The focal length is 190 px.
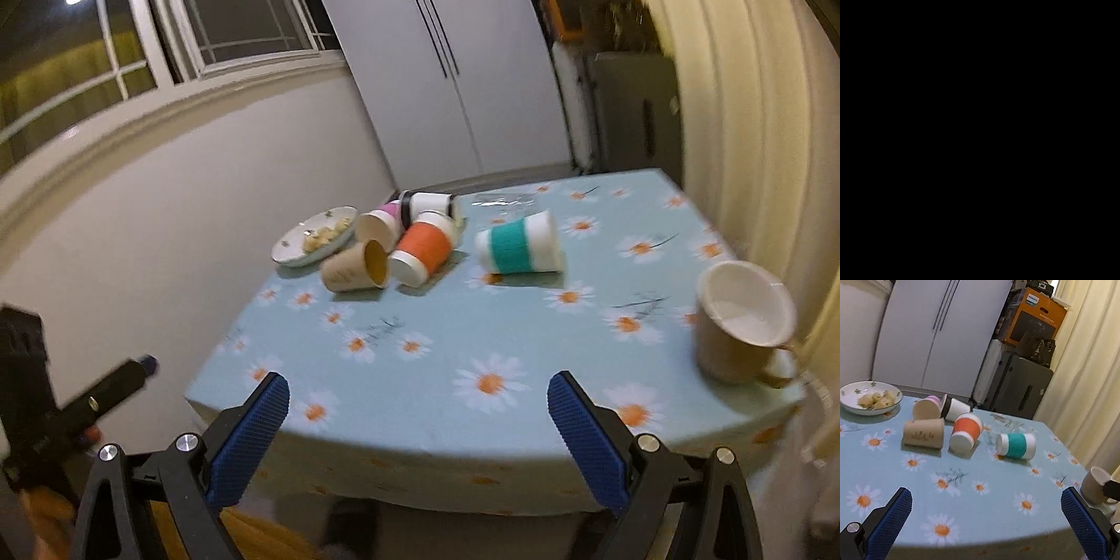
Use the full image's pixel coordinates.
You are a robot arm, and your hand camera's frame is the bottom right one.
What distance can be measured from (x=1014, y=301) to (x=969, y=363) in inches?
28.59

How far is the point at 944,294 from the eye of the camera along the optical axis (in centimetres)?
131.5

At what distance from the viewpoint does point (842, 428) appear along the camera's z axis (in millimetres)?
353

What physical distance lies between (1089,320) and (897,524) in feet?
5.19

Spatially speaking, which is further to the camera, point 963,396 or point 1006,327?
point 963,396

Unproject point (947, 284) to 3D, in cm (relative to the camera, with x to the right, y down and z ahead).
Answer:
(-28.2, -117.6, 126.9)

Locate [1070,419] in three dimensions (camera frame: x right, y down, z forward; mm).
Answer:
(658, -15, 1245)

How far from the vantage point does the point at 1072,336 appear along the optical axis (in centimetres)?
122.5

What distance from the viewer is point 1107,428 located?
910 millimetres

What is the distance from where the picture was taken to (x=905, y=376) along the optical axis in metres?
1.60

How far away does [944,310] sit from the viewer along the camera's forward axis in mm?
1391

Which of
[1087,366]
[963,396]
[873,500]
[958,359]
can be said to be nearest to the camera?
[873,500]

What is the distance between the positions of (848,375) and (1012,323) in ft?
4.15

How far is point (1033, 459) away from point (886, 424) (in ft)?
1.36

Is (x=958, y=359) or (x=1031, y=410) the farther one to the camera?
(x=958, y=359)

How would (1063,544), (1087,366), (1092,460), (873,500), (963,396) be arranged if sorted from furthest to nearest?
(963,396) > (1087,366) > (1092,460) > (1063,544) > (873,500)

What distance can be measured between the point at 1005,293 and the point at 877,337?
121.5 centimetres

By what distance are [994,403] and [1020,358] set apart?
43.1 centimetres

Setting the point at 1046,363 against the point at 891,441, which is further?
the point at 1046,363

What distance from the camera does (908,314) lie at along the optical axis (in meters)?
1.33

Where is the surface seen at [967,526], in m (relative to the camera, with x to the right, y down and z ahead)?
(-0.022, 0.167, 0.260)

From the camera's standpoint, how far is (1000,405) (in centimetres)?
144.3

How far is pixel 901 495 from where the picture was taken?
9.4 centimetres
